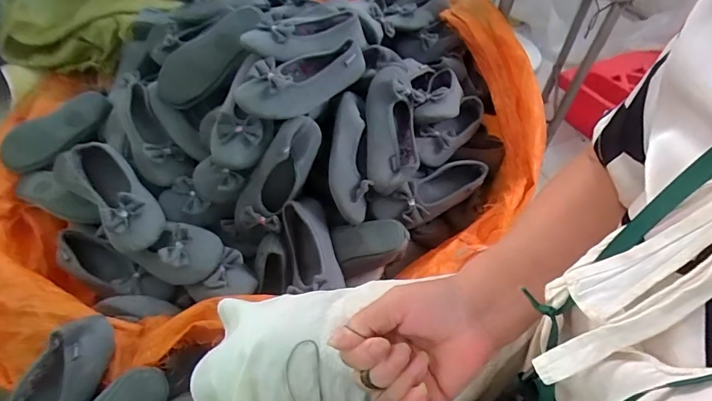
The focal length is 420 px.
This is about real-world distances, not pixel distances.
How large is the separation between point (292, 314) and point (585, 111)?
1213 millimetres

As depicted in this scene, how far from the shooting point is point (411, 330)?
299mm

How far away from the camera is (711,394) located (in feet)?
0.554

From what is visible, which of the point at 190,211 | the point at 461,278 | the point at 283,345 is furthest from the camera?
the point at 190,211

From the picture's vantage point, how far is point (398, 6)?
3.354 ft

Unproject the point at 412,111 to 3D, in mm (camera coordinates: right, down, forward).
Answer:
(105, -165, 773)

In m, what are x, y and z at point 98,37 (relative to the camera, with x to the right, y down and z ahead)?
(-0.732, -0.463, 1.191)

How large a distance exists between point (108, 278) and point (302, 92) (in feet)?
1.520

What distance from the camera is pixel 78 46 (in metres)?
1.231

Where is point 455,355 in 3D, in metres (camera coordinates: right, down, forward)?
(0.070, 0.110, 0.296)

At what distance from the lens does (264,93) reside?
0.679m

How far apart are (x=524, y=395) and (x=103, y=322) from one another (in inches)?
22.80

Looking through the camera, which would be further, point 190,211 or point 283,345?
point 190,211

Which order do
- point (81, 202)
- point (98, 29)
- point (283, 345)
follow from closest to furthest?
point (283, 345), point (81, 202), point (98, 29)

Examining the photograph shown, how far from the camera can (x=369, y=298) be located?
40.7cm

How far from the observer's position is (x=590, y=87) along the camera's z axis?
50.34 inches

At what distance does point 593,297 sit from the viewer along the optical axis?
0.759 feet

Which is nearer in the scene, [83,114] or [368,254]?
[368,254]

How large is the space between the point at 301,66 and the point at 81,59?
2.964 feet

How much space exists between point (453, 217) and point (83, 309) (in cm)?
64.1

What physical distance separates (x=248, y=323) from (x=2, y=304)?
1.795 feet

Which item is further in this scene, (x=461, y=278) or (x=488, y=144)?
(x=488, y=144)

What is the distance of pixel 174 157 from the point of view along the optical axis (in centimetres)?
78.8
